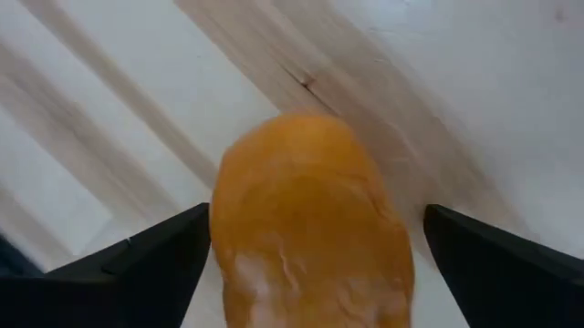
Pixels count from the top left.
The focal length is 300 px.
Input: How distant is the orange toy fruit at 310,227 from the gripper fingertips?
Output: approx. 3.4 cm
